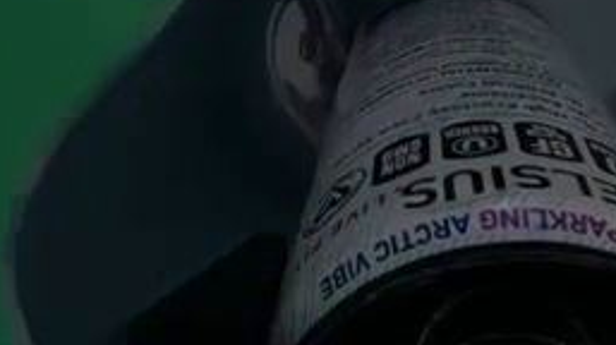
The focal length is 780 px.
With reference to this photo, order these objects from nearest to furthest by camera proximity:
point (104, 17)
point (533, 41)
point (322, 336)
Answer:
point (322, 336) → point (533, 41) → point (104, 17)

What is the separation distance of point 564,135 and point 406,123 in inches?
0.79

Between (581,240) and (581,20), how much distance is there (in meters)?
0.161

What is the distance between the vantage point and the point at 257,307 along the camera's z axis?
0.086m

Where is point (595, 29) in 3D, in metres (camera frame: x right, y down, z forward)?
(0.083, -0.041, 0.216)

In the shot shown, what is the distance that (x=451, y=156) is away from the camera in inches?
3.38

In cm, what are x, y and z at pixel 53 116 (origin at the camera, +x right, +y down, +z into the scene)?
(-7.4, -1.7, 23.9)

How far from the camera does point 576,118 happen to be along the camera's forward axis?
0.095m

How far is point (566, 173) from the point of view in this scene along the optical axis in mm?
81

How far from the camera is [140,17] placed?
0.225 metres

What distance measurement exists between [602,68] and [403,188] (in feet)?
0.524

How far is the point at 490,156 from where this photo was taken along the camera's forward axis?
0.084 metres

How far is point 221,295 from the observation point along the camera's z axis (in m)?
0.085

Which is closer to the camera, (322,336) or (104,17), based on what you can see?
(322,336)

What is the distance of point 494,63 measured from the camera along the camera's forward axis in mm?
111

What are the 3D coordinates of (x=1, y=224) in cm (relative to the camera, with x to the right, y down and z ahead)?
(-9.4, 1.6, 25.5)

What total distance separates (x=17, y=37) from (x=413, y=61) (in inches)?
5.81

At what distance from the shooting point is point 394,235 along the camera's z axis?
0.077 m

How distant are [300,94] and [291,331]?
0.137 metres

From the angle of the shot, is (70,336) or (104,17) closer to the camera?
(70,336)

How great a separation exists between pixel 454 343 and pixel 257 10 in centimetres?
14.4

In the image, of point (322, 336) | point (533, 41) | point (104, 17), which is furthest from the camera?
point (104, 17)
